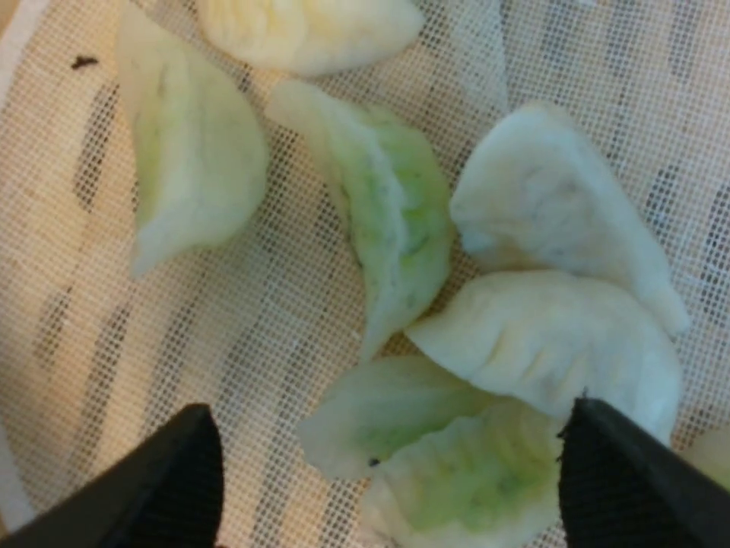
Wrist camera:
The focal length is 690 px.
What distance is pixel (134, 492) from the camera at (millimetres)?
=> ~86 mm.
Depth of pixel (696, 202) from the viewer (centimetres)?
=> ~14.7 cm.
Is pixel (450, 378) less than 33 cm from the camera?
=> Yep.
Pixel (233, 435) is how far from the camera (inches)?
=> ~5.9 in.
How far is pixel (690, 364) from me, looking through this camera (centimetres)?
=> ~14.2 cm.
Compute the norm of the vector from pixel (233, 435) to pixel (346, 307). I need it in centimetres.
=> ~3.7 cm.
